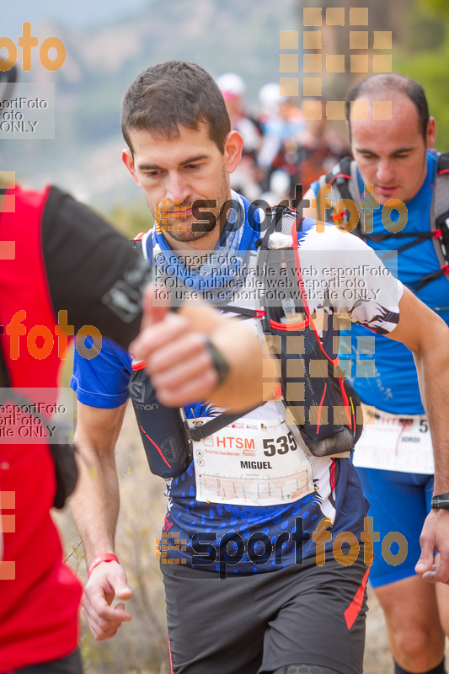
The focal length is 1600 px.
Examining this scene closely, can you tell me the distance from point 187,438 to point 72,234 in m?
2.12

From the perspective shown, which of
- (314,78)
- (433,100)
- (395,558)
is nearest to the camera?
(395,558)

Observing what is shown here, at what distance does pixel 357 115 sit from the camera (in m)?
7.57

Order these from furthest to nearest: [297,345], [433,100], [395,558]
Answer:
[433,100]
[395,558]
[297,345]

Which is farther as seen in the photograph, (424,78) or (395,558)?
(424,78)

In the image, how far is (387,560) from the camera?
6.93 m

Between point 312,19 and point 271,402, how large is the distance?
112 feet

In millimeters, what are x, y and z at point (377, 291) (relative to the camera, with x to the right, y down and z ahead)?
(479, -141, 4992)

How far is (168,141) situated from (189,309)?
224cm

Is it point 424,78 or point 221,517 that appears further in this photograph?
point 424,78

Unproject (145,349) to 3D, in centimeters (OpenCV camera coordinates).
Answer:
(-12, 2, 246)

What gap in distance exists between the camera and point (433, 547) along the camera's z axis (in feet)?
17.4

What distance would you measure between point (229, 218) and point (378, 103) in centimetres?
273

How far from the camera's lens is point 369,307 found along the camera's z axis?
506cm

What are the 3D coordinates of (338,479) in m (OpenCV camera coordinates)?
(0.36, 0.45, 5.05)

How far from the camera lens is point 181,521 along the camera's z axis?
502 centimetres

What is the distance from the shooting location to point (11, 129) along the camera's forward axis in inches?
217

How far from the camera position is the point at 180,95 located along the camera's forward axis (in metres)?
5.07

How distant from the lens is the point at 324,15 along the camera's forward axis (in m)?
52.3

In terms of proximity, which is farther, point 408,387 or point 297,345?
point 408,387

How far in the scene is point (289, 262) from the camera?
457 centimetres

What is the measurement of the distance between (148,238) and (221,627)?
49.9 inches

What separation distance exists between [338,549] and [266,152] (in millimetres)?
18691
